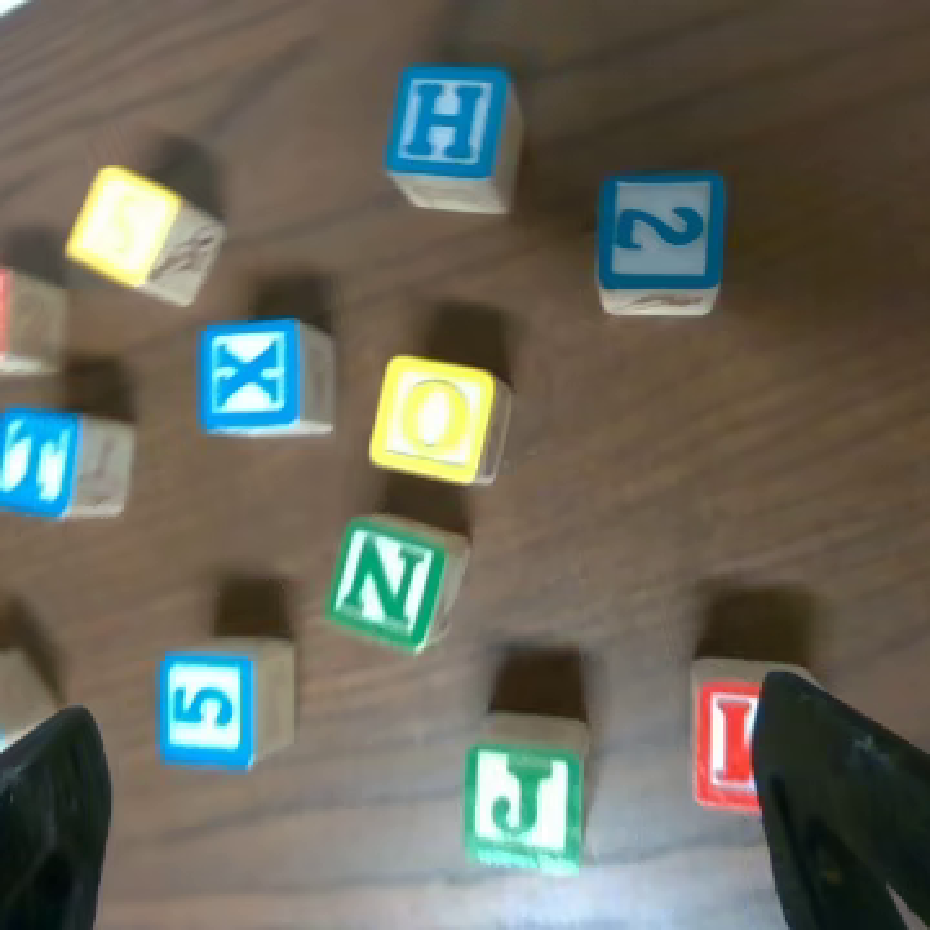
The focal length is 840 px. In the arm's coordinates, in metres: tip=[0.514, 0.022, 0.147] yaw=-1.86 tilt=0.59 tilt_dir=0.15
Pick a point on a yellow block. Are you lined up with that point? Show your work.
Yellow block: at (130, 210)
Where the gripper would land: (557, 634)
Gap right in the picture ≈ -0.123 m
Gap up in the picture ≈ 0.127 m
Picture right, in the arm's axes = (cos(yaw), sin(yaw)) = (cos(-1.86), sin(-1.86)) = (-0.285, -0.958)
Picture up, in the arm's axes = (-sin(yaw), cos(yaw)) = (0.958, -0.285)
Move = gap right · picture right + gap up · picture up = -0.123 · (-0.285, -0.958) + 0.127 · (0.958, -0.285) = (0.157, 0.082) m
Goal = tip + move = (0.514, 0.022) + (0.157, 0.082) = (0.671, 0.104) m
Length of the move = √(0.157² + 0.082²) = 0.177 m
Lined up (within 0.02 m)? 0.177 ≥ 0.02, so no
